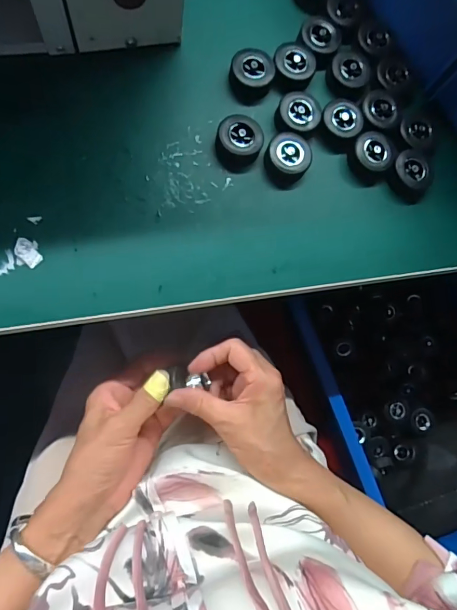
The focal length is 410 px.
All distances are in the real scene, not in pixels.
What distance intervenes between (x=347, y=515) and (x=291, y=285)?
0.20m

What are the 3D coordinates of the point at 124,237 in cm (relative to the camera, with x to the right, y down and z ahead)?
(-8.1, -5.3, 32.5)

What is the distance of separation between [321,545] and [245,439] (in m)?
0.10

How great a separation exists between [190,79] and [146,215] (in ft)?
0.42

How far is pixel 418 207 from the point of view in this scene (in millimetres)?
370

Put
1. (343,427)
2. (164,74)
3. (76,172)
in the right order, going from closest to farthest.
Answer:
(76,172) → (164,74) → (343,427)

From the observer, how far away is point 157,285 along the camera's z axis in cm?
32.2

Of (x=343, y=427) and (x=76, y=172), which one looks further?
(x=343, y=427)

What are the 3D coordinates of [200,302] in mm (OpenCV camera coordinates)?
(-22, -2, 328)

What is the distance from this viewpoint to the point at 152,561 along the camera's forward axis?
28.9cm

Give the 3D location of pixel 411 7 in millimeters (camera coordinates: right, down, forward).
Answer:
(153, -249, 348)

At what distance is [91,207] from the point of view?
322 millimetres

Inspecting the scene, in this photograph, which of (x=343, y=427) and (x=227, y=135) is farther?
(x=343, y=427)

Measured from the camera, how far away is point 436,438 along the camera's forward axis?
579 millimetres

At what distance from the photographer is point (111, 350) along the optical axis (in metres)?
0.48

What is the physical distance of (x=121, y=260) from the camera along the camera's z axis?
322 millimetres

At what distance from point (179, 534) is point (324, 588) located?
0.343 ft

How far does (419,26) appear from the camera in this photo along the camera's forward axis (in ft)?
1.15

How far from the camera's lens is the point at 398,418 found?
0.57 metres

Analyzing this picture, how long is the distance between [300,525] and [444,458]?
328 millimetres

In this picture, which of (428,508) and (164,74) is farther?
(428,508)

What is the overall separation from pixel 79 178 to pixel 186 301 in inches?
5.02

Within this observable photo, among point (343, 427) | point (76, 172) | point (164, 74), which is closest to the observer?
point (76, 172)
